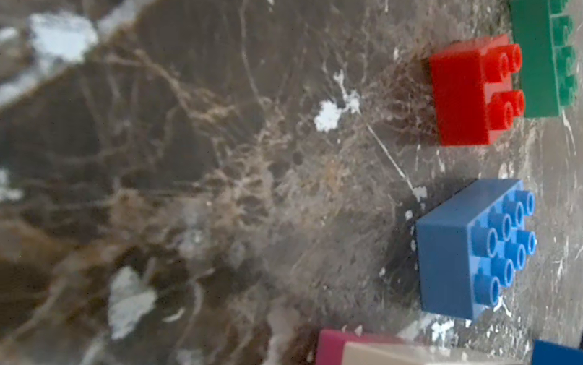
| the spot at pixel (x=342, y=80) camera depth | 13 centimeters |
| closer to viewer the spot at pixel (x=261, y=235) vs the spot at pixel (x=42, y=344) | the spot at pixel (x=42, y=344) |
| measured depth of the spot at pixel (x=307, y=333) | 12 centimeters |
